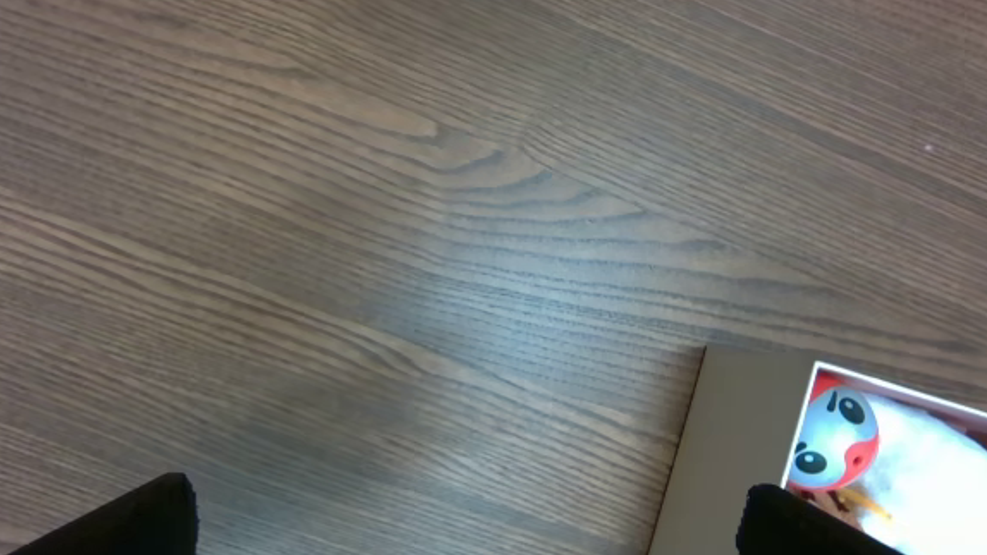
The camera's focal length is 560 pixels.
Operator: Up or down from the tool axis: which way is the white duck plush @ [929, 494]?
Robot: Down
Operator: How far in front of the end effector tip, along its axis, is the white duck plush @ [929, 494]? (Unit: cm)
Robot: Approx. 14.7 cm
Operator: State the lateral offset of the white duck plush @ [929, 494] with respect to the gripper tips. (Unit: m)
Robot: Right 0.240 m
